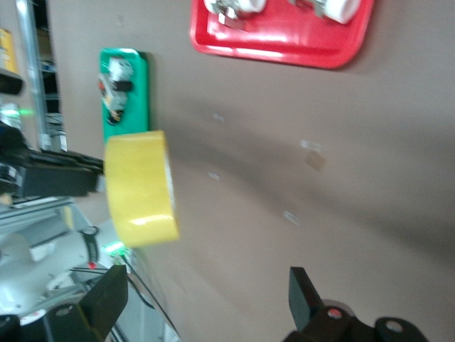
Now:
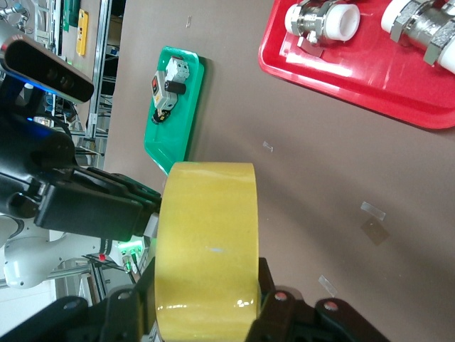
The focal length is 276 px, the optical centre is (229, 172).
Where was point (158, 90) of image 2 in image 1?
[107, 92]
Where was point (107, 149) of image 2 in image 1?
hidden
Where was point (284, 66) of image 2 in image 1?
[215, 43]
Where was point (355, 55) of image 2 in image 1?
[269, 22]
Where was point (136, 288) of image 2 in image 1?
on the gripper
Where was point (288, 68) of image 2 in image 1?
[219, 44]
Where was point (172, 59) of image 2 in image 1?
[112, 59]
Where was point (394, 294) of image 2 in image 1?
[338, 205]
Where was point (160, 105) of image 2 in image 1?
[112, 106]
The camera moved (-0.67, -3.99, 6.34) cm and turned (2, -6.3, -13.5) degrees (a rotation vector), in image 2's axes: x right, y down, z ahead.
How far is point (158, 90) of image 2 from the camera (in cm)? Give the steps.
Match in image 1: (107, 92)
Lens distortion: small
Corrected for the turn = (107, 92) rotated by (-2, 6.3, 13.5) degrees = (162, 84)
Disparity in y = 84 - 90 = -6 px, too small to triangulate
Depth ≈ 77.8 cm
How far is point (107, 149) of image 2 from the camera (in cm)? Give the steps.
Match in image 1: hidden, so can't triangulate
Depth ≈ 146.9 cm
